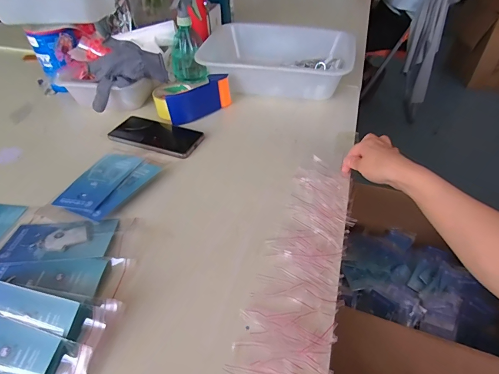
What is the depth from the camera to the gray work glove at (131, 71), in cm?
65.5
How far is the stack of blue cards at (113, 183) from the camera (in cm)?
51.2
